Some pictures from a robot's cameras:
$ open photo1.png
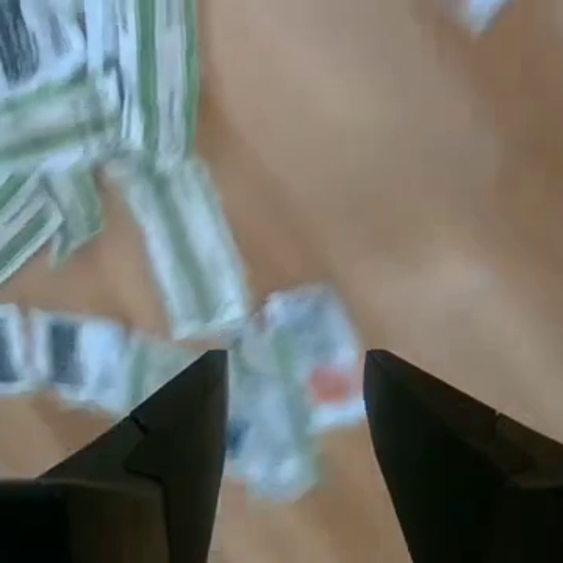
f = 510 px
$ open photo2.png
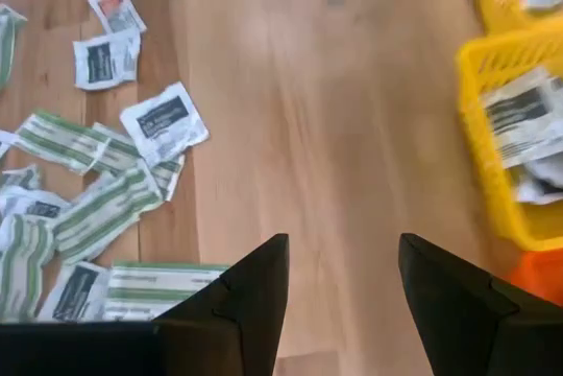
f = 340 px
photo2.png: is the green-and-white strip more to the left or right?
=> left
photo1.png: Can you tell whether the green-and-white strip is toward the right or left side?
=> left
